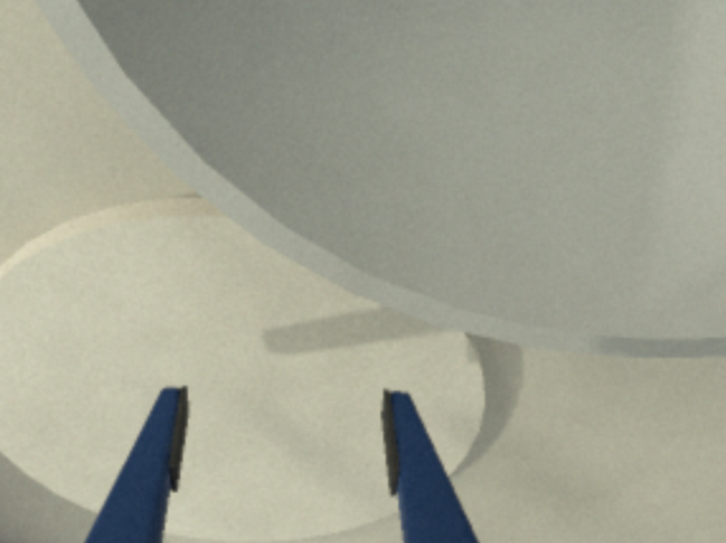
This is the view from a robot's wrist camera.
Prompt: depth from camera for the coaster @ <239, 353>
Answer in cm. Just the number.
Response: 12.3

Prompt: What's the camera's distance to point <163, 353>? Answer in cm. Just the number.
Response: 12.2

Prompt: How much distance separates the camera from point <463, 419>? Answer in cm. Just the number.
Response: 13.6

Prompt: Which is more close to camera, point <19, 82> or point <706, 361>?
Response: point <19, 82>

